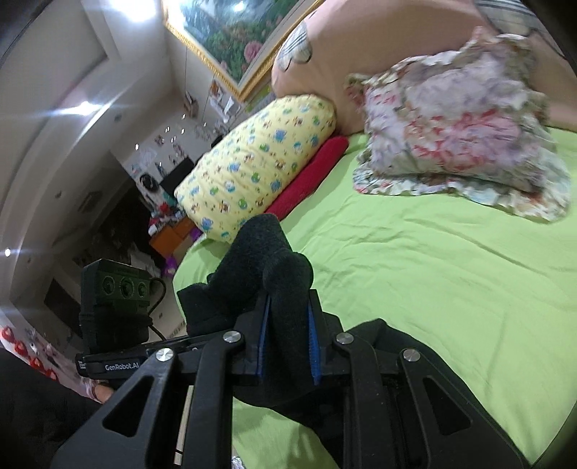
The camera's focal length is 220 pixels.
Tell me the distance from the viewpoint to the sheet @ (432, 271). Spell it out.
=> Twenty-five centimetres
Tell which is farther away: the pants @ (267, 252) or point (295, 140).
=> Point (295, 140)
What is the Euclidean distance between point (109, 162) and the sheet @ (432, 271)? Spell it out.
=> Three hundred ninety centimetres
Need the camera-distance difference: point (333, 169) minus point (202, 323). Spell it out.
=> Forty-five centimetres
